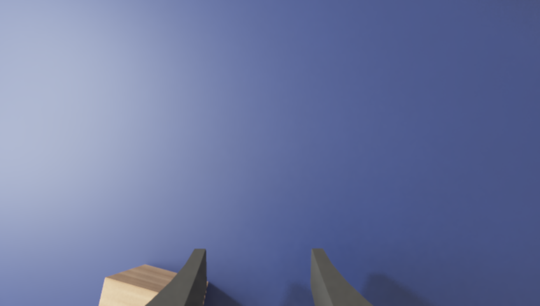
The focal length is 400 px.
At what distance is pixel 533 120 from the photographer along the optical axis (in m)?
0.16

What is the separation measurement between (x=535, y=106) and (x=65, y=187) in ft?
0.71

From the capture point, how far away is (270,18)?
19.2 centimetres

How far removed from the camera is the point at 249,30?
19.3 centimetres

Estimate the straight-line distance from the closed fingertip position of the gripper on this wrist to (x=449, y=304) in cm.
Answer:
7.9

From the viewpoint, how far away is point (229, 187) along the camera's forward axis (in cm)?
18.7

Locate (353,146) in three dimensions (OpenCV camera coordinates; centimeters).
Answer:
(3.6, -0.3, 17.8)

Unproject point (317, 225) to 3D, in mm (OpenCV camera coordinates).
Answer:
(21, 32, 177)

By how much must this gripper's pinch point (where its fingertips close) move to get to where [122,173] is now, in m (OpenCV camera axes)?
(-0.068, -0.034, 0.044)

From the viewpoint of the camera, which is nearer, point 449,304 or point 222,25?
point 449,304

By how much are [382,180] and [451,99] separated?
0.04m

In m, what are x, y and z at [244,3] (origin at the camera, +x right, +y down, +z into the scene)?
(-0.012, -0.072, 0.195)

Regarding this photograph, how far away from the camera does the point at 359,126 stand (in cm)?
17.8

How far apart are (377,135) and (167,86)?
0.10 meters

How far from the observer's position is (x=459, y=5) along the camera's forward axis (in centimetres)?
17.5

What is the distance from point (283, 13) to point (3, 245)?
184 mm

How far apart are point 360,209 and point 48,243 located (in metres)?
0.15

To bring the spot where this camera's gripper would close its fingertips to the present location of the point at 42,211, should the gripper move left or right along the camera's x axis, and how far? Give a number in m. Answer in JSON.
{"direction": "left", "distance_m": 0.112}

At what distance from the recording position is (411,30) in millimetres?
178

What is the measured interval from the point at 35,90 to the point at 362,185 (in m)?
0.17

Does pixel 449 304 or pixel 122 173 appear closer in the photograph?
pixel 449 304

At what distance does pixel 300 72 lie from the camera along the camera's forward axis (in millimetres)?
186

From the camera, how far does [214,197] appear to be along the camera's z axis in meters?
0.19

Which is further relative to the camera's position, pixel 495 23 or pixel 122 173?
pixel 122 173
